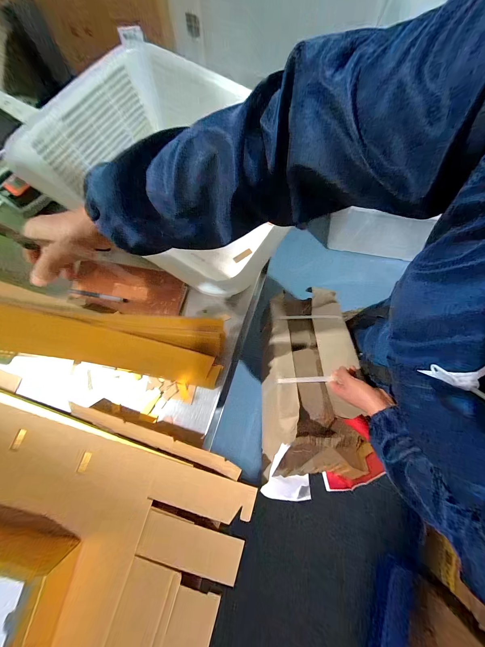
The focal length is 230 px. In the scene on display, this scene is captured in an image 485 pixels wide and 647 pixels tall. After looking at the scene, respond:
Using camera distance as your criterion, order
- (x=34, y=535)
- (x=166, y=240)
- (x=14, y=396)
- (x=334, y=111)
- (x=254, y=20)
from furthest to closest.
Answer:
(x=254, y=20) → (x=14, y=396) → (x=34, y=535) → (x=166, y=240) → (x=334, y=111)

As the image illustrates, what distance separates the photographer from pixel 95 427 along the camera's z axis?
0.47m

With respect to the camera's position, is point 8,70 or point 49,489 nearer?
point 49,489

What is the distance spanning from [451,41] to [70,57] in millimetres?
1397

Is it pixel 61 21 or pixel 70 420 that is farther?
pixel 61 21

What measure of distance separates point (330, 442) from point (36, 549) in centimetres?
59.2

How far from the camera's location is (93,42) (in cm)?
84.5

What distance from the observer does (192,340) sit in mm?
418

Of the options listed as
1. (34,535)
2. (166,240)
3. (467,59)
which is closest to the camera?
(467,59)

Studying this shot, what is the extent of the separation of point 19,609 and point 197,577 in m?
0.26

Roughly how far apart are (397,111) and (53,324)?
1.802 ft

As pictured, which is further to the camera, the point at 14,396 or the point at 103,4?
the point at 103,4

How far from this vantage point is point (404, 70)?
0.14 metres

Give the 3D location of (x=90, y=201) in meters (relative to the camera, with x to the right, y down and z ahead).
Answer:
(-0.151, -0.120, 0.227)

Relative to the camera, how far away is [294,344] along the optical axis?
59.7 centimetres

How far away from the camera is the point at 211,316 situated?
1.817ft

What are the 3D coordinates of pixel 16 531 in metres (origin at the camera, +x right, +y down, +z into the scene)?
(-0.389, 0.358, 0.396)

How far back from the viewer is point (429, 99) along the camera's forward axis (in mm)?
143

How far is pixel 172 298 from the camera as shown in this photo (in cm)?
54.4

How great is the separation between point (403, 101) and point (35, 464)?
715mm

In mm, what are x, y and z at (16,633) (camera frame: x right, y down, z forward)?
(-314, 431, 320)

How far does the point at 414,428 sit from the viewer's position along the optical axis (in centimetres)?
33.5

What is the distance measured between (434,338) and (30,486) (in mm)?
668
